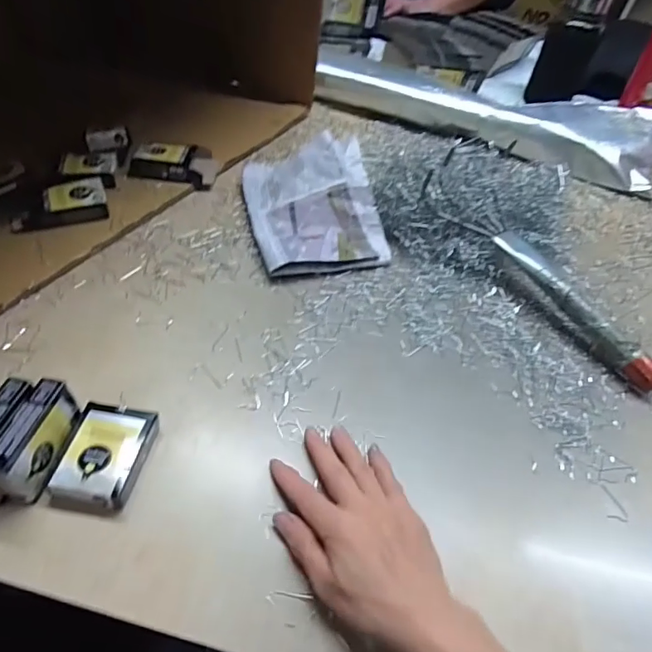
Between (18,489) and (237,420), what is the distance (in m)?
0.159

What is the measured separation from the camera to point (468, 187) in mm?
546

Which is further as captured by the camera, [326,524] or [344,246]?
[344,246]

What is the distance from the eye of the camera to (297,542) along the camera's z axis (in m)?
0.340

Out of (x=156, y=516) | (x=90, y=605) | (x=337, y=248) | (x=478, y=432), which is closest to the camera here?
(x=90, y=605)

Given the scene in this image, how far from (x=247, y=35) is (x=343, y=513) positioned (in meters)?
0.733

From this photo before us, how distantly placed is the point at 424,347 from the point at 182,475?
25.0 cm

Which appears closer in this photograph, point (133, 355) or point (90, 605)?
point (90, 605)

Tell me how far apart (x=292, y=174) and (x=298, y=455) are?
0.351 metres

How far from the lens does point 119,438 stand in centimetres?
37.3

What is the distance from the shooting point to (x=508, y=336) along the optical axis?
502mm

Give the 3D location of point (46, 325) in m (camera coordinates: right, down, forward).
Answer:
(-0.265, 0.000, 0.467)

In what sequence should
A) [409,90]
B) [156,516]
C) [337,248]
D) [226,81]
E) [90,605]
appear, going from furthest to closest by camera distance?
[226,81] → [409,90] → [337,248] → [156,516] → [90,605]

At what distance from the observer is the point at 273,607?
0.326 meters

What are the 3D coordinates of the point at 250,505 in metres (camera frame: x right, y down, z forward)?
(-0.057, 0.134, 0.368)

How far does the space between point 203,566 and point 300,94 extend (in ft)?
2.190

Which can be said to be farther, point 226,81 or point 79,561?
point 226,81

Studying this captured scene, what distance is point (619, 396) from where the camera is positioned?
0.463 m

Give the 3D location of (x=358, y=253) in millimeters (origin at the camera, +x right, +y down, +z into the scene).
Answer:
(36, -80, 542)

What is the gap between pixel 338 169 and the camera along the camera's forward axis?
1.910 ft

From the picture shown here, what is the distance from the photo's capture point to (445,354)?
480mm

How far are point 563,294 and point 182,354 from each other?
1.240 feet

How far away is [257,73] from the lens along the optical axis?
788 mm
